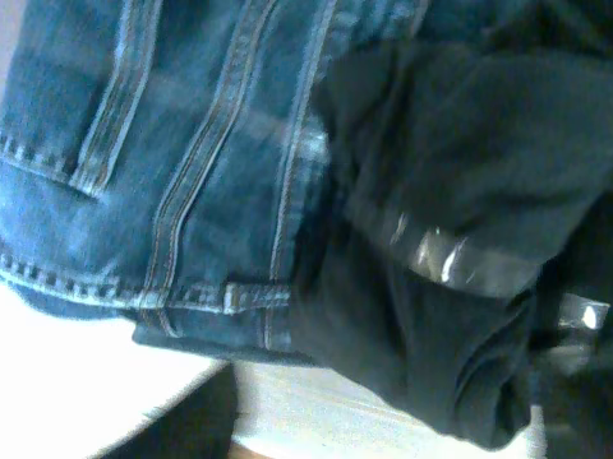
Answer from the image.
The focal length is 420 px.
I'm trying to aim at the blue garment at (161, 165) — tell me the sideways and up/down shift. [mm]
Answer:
left by 94 millimeters and up by 20 millimeters
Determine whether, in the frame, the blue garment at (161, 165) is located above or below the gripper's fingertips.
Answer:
above
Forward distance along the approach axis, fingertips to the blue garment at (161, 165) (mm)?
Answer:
approx. 108 millimeters
